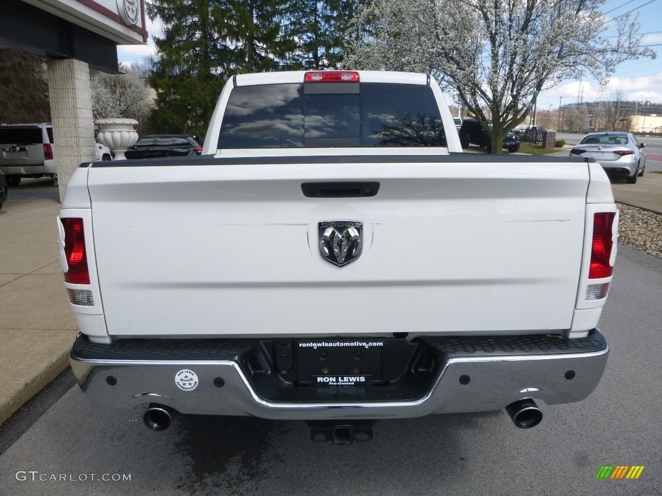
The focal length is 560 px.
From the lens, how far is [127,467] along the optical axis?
3088 millimetres

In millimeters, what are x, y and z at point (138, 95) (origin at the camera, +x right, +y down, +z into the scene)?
(-15678, -12463, 45281)

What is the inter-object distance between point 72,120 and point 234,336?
12.4 metres

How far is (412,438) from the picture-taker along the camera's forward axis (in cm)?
335

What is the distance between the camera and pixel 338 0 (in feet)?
112

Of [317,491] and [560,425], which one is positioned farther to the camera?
[560,425]

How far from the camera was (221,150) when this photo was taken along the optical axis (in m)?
4.14

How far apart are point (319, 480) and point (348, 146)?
92.2 inches

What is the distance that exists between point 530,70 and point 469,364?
59.6 ft

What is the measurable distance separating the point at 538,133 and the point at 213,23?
2525cm

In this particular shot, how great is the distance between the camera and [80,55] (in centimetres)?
1310

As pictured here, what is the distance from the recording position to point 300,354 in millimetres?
2578

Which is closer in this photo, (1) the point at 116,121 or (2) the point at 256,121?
(2) the point at 256,121

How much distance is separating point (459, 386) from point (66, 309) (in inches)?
170

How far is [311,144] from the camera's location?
4168 mm

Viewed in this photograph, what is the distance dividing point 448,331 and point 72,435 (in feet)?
8.08

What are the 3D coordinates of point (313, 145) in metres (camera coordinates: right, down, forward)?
(-0.13, -0.77, 4.16)

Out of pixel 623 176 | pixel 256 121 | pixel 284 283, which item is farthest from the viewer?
pixel 623 176

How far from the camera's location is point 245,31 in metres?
32.4

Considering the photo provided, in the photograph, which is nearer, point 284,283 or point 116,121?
point 284,283

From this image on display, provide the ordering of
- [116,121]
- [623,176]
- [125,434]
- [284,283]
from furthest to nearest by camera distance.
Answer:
[623,176] → [116,121] → [125,434] → [284,283]

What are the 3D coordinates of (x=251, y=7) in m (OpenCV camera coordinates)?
(-4.81, -14.62, 33.72)

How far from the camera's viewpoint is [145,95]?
47.7 meters
